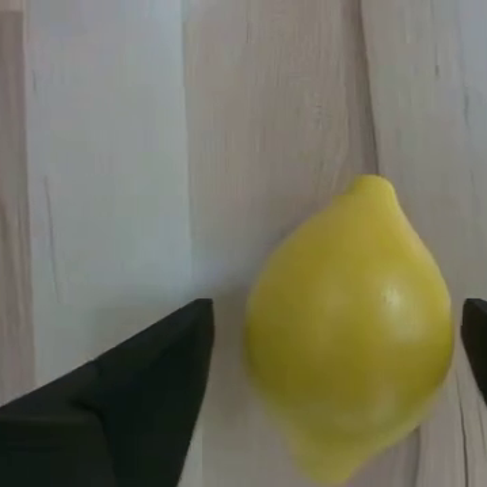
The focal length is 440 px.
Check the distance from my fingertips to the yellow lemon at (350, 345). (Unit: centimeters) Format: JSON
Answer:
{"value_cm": 2.6}
